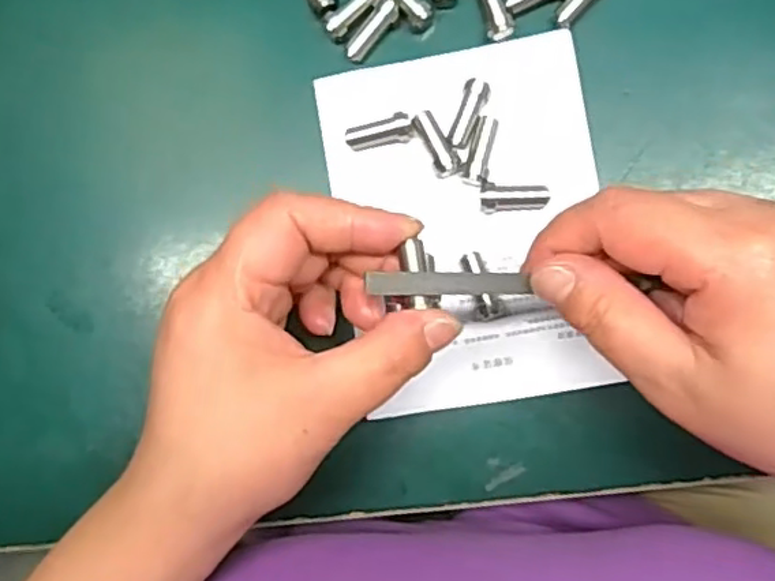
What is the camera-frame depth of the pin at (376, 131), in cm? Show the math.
Opposite edges: (345, 142), (414, 124)
Real size across the view ≈ 2.8 cm
Size in the image = sqrt((414 - 345)^2 + (142 - 124)^2) = 71 px
Focal length ≈ 780 px
Distance = focal length * real size / size in the image = 780 * 2.8 / 71 = 30.8 cm
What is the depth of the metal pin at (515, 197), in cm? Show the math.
Opposite edges: (480, 198), (550, 198)
Real size across the view ≈ 2.7 cm
Size in the image = 550 - 480 = 70 px
Distance = focal length * real size / size in the image = 780 * 2.7 / 70 = 30.1 cm
